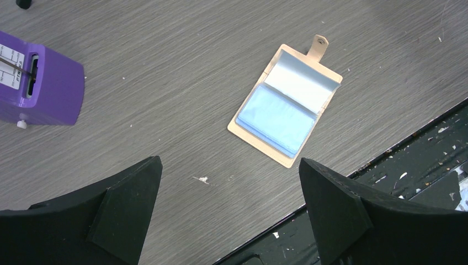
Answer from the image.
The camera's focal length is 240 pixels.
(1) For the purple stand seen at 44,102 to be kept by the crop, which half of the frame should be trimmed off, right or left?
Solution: right
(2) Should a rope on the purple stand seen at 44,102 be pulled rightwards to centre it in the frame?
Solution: yes
